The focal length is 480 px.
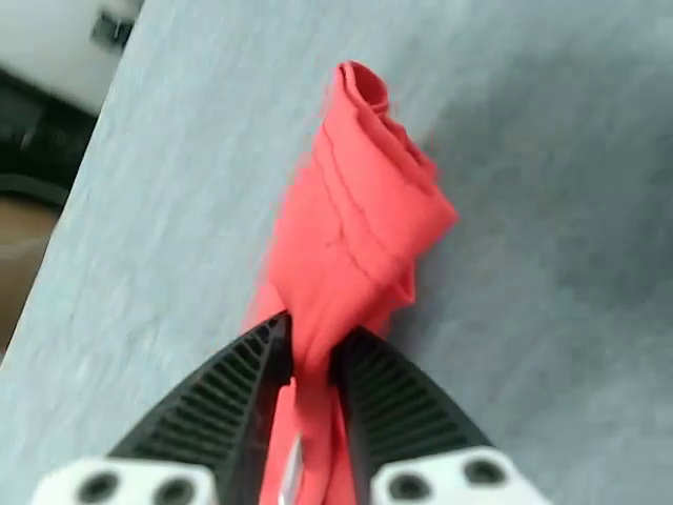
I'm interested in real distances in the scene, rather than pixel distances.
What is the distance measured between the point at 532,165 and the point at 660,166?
43 millimetres

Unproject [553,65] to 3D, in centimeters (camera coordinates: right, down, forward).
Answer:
(9.0, -7.2, 19.3)

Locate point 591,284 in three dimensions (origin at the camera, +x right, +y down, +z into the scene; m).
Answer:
(0.097, 0.015, 0.179)

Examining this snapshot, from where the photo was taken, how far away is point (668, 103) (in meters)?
0.171

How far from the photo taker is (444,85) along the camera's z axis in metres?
0.219

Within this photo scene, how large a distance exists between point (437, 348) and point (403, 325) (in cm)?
1.9

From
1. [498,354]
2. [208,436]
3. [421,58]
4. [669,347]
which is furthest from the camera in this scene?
[421,58]

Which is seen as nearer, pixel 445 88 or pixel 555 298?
pixel 555 298

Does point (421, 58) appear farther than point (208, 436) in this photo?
Yes

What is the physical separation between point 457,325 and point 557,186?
0.069 metres

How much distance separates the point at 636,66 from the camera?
0.177 metres

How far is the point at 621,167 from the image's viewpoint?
0.177 m

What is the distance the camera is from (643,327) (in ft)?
0.554

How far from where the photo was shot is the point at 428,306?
0.214 m

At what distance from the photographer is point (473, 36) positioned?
21.4 cm

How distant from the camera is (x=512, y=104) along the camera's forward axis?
0.201 metres
